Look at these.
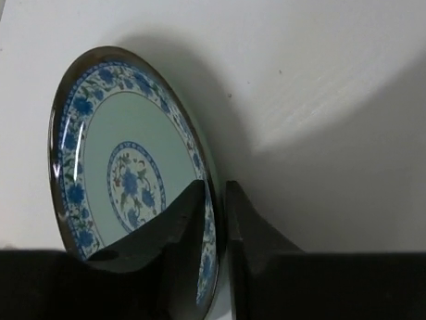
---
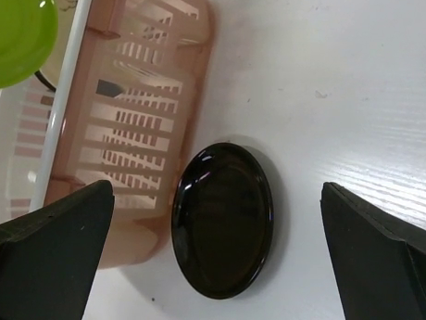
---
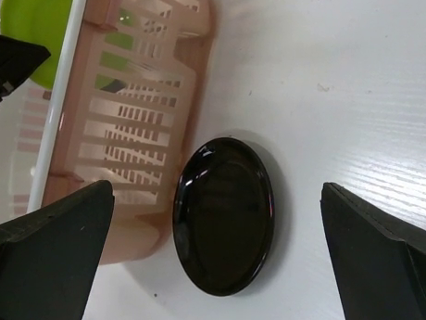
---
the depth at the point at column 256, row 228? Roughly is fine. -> 13 in
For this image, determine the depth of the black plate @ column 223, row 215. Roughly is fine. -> 14 in
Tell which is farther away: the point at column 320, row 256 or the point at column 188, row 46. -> the point at column 188, row 46
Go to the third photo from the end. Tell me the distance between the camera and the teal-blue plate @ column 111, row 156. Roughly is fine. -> 8 in
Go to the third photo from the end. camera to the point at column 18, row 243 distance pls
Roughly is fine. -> 14 in
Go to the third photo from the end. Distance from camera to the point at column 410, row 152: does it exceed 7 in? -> nope
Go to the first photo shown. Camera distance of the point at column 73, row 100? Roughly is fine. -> 8 in
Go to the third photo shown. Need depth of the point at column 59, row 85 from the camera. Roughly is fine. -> 12 in
